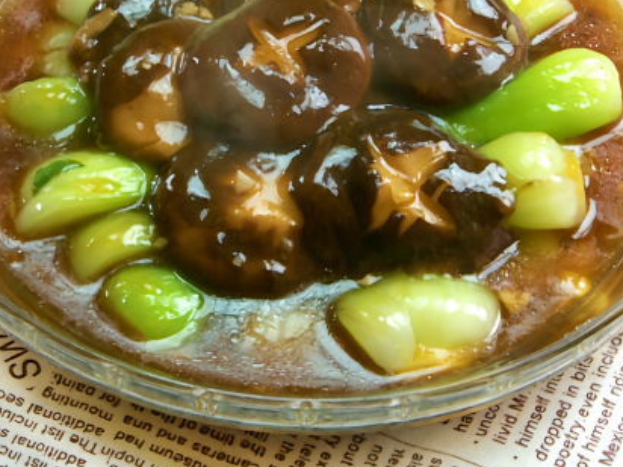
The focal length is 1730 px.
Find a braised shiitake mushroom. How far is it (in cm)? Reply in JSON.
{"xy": [398, 195], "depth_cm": 42.3}
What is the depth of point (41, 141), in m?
0.466
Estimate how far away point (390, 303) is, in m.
0.426
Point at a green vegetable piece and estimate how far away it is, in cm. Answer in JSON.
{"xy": [546, 100], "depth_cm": 45.3}
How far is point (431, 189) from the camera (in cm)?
42.5
